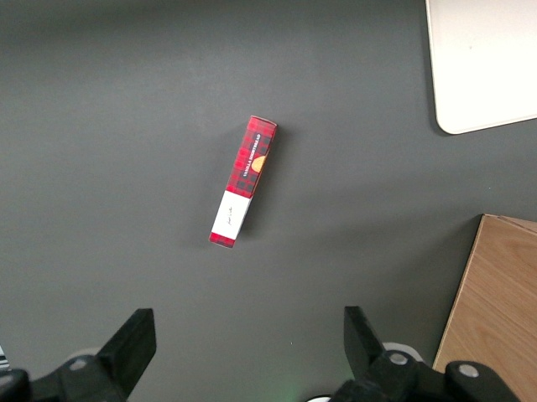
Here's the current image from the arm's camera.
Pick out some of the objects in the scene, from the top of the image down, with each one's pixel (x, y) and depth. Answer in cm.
1. white tray: [483, 53], 53.3 cm
2. red plaid box: [245, 174], 50.4 cm

